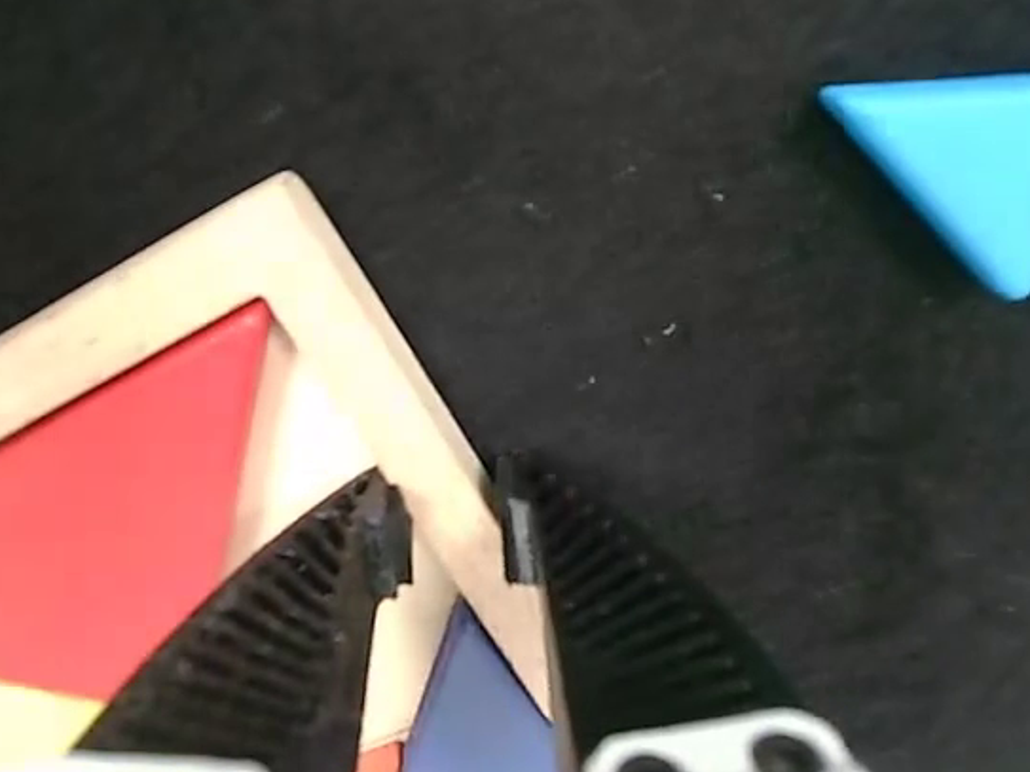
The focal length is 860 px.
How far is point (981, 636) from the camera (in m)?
0.144
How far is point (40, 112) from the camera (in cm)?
10.2
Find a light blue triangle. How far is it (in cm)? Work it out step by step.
Position in the image: (1006, 164)
Edge pixels: (966, 76), (977, 278)
Span in pixels = sqrt((977 - 966)**2 + (278 - 76)**2) = 202 px
Actual span ~ 2.5 cm
Distance = focal length * actual span / span in pixels = 860 * 2.5 / 202 = 10.6 cm
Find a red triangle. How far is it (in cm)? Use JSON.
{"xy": [73, 496], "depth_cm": 12.3}
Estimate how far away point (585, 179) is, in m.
0.108
